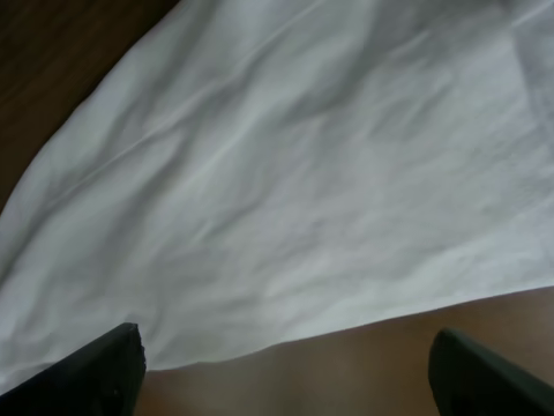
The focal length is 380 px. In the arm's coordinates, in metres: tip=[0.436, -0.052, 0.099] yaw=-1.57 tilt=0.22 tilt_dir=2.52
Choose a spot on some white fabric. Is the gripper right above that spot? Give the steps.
White fabric: pixel (334, 165)
Where the gripper would land: (315, 156)
Error right in the image ≈ 0.009 m
Error up in the image ≈ -0.004 m
Image right, in the arm's axes = (cos(yaw), sin(yaw)) = (cos(-1.57), sin(-1.57)) = (0.001, -1.000)
Image up, in the arm's axes = (-sin(yaw), cos(yaw)) = (1.000, 0.001)
Move = error right · image right + error up · image up = 0.009 · (0.001, -1.000) + (-0.004) · (1.000, 0.001) = (-0.004, -0.009) m
Goal = tip + move = (0.436, -0.052) + (-0.004, -0.009) = (0.432, -0.061) m
Distance to move = √((-0.004)² + (-0.009)²) = 0.010 m
Lined up (within 0.02 m)? 0.010 < 0.02, so yes
